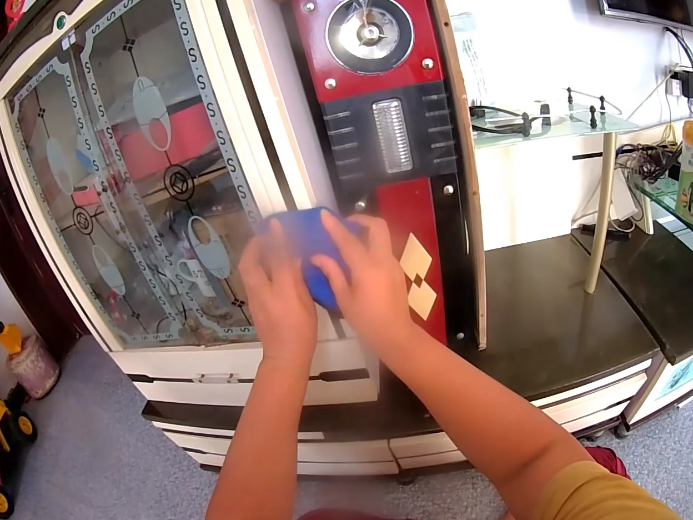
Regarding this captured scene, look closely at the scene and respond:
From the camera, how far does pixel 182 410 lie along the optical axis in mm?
634

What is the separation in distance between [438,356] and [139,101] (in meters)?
0.451

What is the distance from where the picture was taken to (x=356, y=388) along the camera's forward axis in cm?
55.2

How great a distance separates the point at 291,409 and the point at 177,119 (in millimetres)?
506

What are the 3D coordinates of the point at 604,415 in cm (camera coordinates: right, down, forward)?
(59.4, 36.7, 56.0)

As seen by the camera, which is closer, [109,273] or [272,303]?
[272,303]

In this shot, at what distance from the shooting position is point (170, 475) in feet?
2.668

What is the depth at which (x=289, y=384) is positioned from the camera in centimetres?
36.0

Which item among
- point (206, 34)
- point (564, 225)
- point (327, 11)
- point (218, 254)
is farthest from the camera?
point (564, 225)

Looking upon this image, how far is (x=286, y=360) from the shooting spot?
0.360 meters

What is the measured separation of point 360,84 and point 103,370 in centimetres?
175.9

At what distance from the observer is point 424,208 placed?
0.464 m

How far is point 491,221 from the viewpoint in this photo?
827 mm

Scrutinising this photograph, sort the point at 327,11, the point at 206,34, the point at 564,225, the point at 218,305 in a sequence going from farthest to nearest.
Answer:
1. the point at 564,225
2. the point at 218,305
3. the point at 327,11
4. the point at 206,34

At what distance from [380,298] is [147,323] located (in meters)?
0.549

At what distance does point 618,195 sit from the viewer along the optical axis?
26.47 inches

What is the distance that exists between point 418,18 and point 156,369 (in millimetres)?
728

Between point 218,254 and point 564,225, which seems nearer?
point 218,254

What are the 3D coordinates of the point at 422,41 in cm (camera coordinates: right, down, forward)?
(9.1, -26.1, 34.2)

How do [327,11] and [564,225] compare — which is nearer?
[327,11]

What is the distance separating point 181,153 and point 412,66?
0.421 metres

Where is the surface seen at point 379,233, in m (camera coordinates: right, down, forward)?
(0.035, -0.029, 0.365)

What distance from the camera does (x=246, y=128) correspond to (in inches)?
12.75
